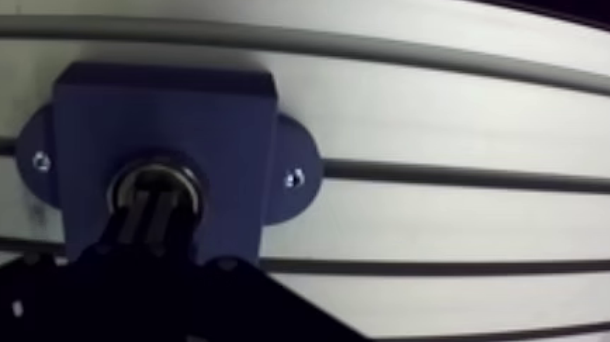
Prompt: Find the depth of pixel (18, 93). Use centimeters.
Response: about 18.4 centimeters

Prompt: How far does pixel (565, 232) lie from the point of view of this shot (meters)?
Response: about 0.251 meters

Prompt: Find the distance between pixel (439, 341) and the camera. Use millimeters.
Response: about 279 millimeters

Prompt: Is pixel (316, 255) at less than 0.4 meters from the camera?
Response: yes

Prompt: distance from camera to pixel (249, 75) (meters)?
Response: about 0.187 meters

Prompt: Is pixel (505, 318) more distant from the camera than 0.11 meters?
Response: yes

